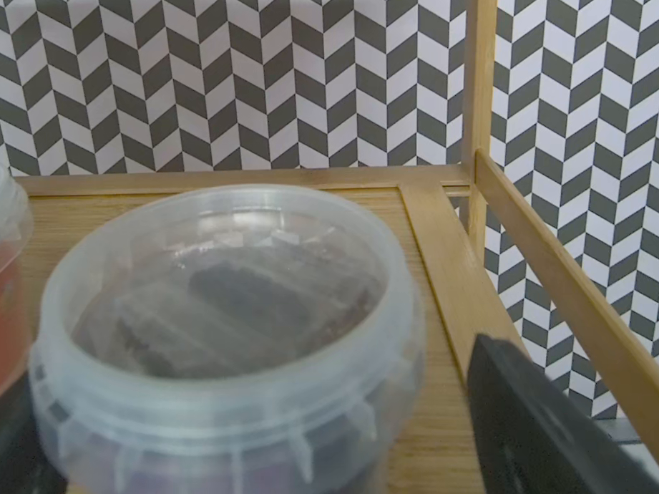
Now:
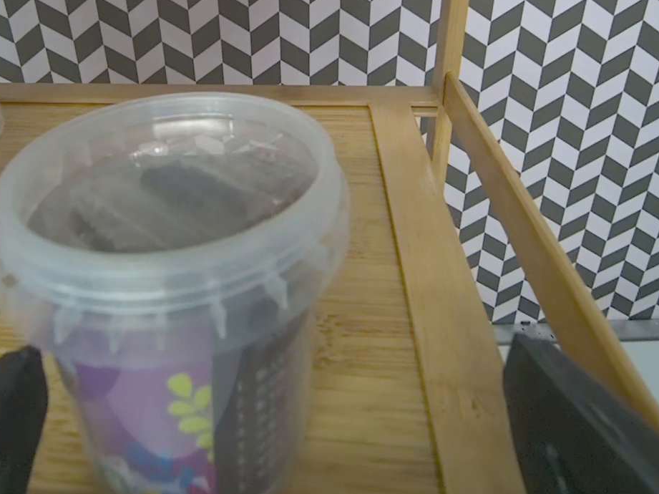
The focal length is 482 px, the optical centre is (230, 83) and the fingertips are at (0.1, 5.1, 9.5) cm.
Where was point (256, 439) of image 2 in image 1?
out of view
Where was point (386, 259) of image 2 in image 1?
[441, 360]
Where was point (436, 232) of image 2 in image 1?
[491, 324]
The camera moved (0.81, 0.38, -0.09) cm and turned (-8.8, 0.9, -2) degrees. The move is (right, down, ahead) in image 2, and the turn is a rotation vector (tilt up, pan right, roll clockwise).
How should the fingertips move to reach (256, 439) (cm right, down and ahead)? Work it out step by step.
Same point in image 1: out of view, so can't triangulate
Depth ≈ 9.5 cm
Right of the camera ≈ 0.5 cm
Down from the camera ≈ 6.6 cm
From the fingertips = (right, down, depth) - fingertips = (0.5, 6.6, 9.5) - (0.1, 5.1, 9.5) = (0.4, 1.5, 0.0) cm
Between the fingers? maybe
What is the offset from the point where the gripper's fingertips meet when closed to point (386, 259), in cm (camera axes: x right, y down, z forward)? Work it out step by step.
Same point in image 1: (441, 360)
Lens distortion: small
With the camera's turn undone = (441, 360) rotated by (8.8, -0.9, 2) degrees = (410, 274)
Disparity in x = 410 - 386 = 24 px
Pixels from centre = 410 - 230 = 180 px
Depth = (focal length × move right - pixels from centre × move ahead) / disparity = (482 × 0.81 - 180 × (-0.09)) / 24 = (390.42 - (-16.2)) / 24 = 406.62 / 24 = 16.9 cm
Right of the camera ≈ 5.4 cm
Down from the camera ≈ 5.7 cm
From the fingertips = (right, down, depth) - fingertips = (5.4, 5.7, 16.9) - (0.1, 5.1, 9.5) = (5.3, 0.6, 7.4) cm
Between the fingers? no
